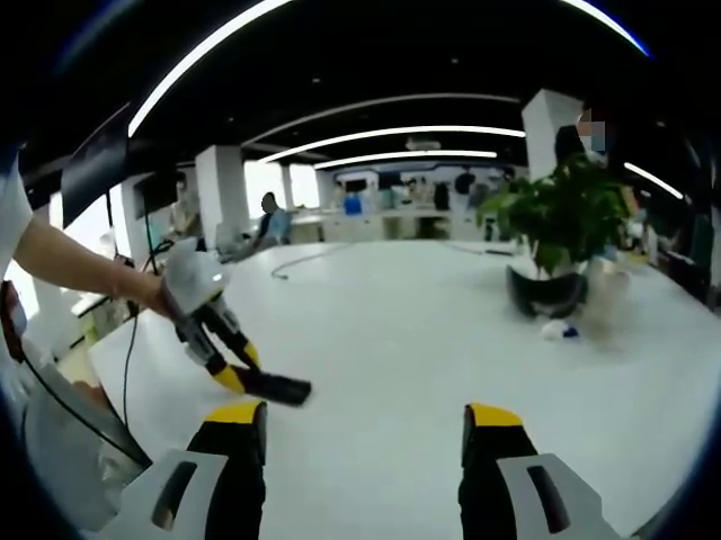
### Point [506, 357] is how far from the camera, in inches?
11.5 inches

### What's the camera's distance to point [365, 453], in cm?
19.2 centimeters

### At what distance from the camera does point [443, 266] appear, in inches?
27.5 inches

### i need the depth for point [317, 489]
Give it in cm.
15.5 centimeters

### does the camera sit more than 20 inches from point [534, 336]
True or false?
False

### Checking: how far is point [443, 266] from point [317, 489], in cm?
66.5 centimeters

